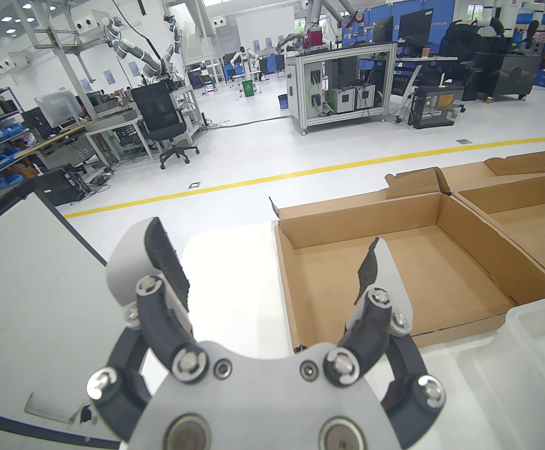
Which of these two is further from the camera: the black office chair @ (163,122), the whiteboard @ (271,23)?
The whiteboard

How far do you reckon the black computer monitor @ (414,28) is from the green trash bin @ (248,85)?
4310 millimeters

